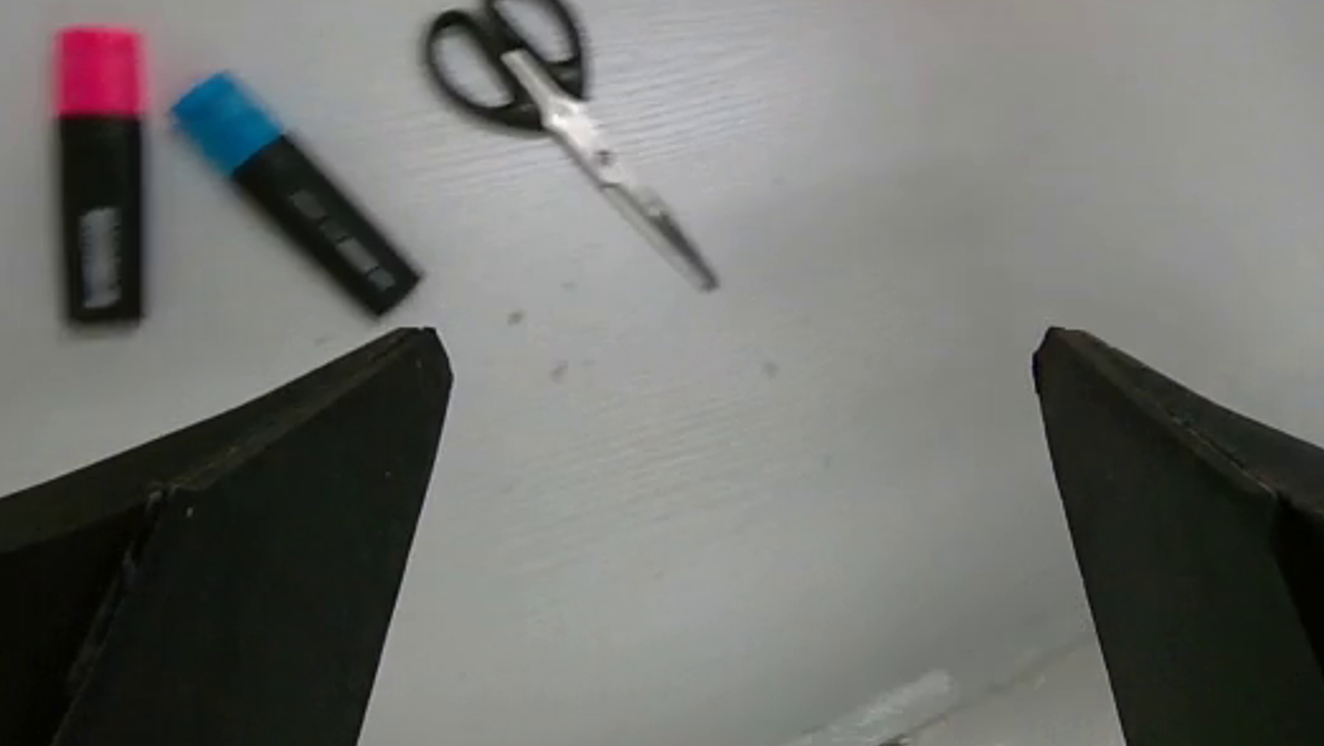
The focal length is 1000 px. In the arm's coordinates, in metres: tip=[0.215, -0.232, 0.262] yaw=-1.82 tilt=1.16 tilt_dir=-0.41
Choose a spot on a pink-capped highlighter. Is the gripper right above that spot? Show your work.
Pink-capped highlighter: at (97, 59)
Where the gripper would land: (533, 435)
Gap right in the image ≈ -0.158 m
Gap up in the image ≈ 0.125 m
Image right, in the arm's axes = (cos(yaw), sin(yaw)) = (cos(-1.82), sin(-1.82)) = (-0.247, -0.969)
Image up, in the arm's axes = (-sin(yaw), cos(yaw)) = (0.969, -0.247)
Move = gap right × image right + gap up × image up = -0.158 × (-0.247, -0.969) + 0.125 × (0.969, -0.247) = (0.160, 0.122) m
New position = tip + move = (0.215, -0.232) + (0.160, 0.122) = (0.375, -0.110) m
Distance to move = √(0.160² + 0.122²) = 0.201 m
Lined up (within 0.02 m)? 0.201 ≥ 0.02, so no
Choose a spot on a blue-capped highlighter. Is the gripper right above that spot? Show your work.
Blue-capped highlighter: at (221, 117)
Where the gripper would land: (533, 435)
Gap right in the image ≈ -0.116 m
Gap up in the image ≈ 0.109 m
Image right, in the arm's axes = (cos(yaw), sin(yaw)) = (cos(-1.82), sin(-1.82)) = (-0.247, -0.969)
Image up, in the arm's axes = (-sin(yaw), cos(yaw)) = (0.969, -0.247)
Move = gap right × image right + gap up × image up = -0.116 × (-0.247, -0.969) + 0.109 × (0.969, -0.247) = (0.134, 0.085) m
New position = tip + move = (0.215, -0.232) + (0.134, 0.085) = (0.349, -0.147) m
Distance to move = √(0.134² + 0.085²) = 0.159 m
Lined up (within 0.02 m)? 0.159 ≥ 0.02, so no
